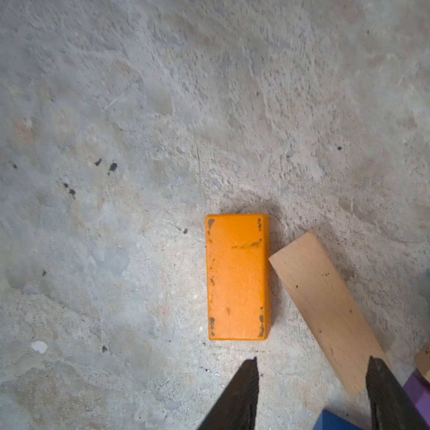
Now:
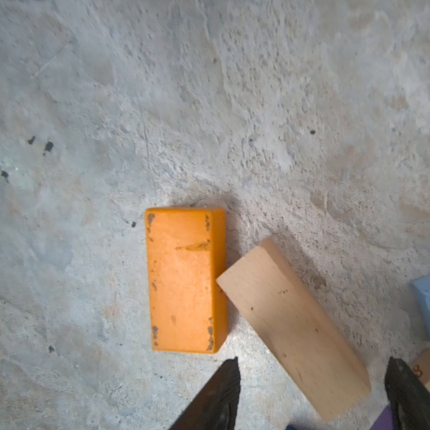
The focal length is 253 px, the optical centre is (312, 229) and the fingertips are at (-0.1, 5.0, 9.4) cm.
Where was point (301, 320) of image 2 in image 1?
[338, 301]
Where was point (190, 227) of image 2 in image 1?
[245, 229]
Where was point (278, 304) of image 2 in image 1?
[320, 285]
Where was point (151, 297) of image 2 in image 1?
[207, 292]
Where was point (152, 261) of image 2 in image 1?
[211, 260]
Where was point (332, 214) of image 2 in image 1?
[357, 215]
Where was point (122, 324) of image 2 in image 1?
[172, 321]
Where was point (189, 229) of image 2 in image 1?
[244, 230]
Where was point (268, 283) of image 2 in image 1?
[314, 265]
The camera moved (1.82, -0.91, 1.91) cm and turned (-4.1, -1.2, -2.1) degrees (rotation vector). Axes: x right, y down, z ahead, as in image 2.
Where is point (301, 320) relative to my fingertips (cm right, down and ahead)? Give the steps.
Match in image 1: (338, 301)
Lens distortion: small
Without the rotation = (338, 301) rotated by (4.1, 1.2, 2.1) degrees = (341, 283)
Shift in x = 341 − 301 = 40 px
Pixels from centre = 341 − 312 = 29 px
Depth = (focal length × move right − pixels from centre × move ahead) ÷ shift = (253 × 1.82 − 29 × 1.91) ÷ 40 = (460.46 − 55.39) ÷ 40 = 405.07 ÷ 40 = 10.1 cm
Right of the camera ≈ -0.4 cm
Down from the camera ≈ 3.4 cm
From the fingertips = (right, down, depth) − fingertips = (-0.4, 3.4, 10.1) − (-0.1, 5.0, 9.4) = (-0.3, -1.6, 0.7) cm
Would the fingertips close on that exact spot? maybe
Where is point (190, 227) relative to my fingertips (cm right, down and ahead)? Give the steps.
Match in image 1: (245, 229)
Lens distortion: small
Without the rotation = (245, 229) rotated by (4.1, 1.2, 2.1) degrees = (251, 209)
Shift in x = 251 − 190 = 61 px
Pixels from centre = 251 − 312 = -61 px
Depth = (focal length × move right − pixels from centre × move ahead) ÷ shift = (253 × 1.82 − (-61) × 1.91) ÷ 61 = (460.46 − (-116.51)) ÷ 61 = 576.97 ÷ 61 = 9.5 cm
Right of the camera = (x − centre x) × depth ÷ focal length = (190 − 312) × 9.5 ÷ 253 = -4.6 cm
Down from the camera = (y − centre y) × depth ÷ focal length = (227 − 229) × 9.5 ÷ 253 = -0.1 cm
From the fingertips = (right, down, depth) − fingertips = (-4.6, -0.1, 9.5) − (-0.1, 5.0, 9.4) = (-4.5, -5.1, 0.1) cm
Would the fingertips close on that exact spot? no
